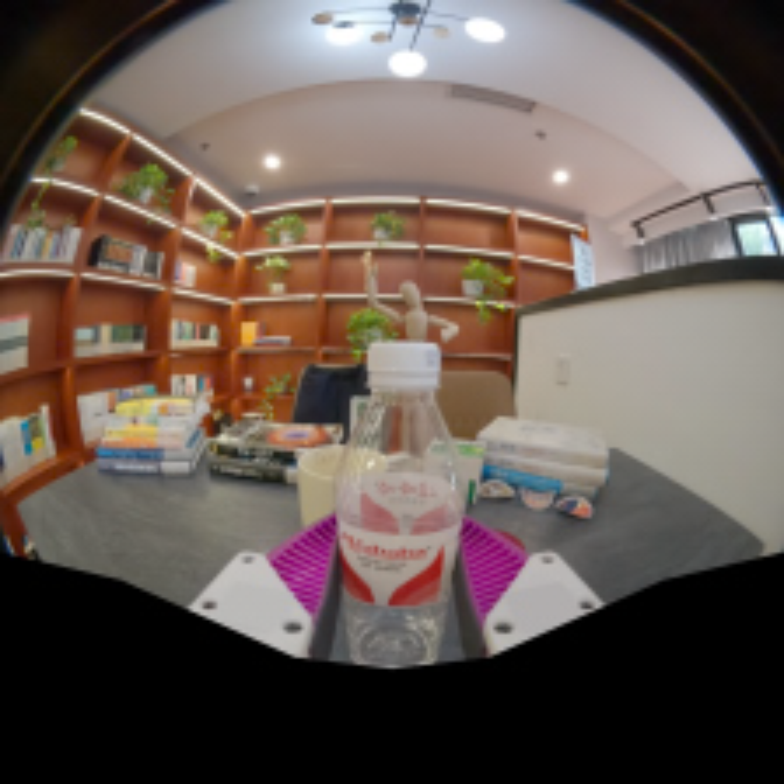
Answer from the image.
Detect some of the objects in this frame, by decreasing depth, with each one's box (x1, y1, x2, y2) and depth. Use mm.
green potted plant: [259, 374, 294, 420]; 2410 mm
wooden bookshelf: [0, 112, 588, 536]; 2325 mm
green potted plant: [346, 308, 399, 360]; 2314 mm
green potted plant: [256, 256, 290, 294]; 2305 mm
green potted plant: [462, 259, 514, 322]; 2228 mm
green potted plant: [371, 210, 406, 242]; 2213 mm
green potted plant: [266, 214, 308, 245]; 2200 mm
green potted plant: [200, 210, 228, 238]; 1804 mm
brown chair: [438, 371, 514, 441]; 1124 mm
wooden mannequin figure: [364, 252, 458, 343]; 480 mm
book: [476, 416, 609, 469]; 449 mm
beige cup: [298, 444, 385, 528]; 251 mm

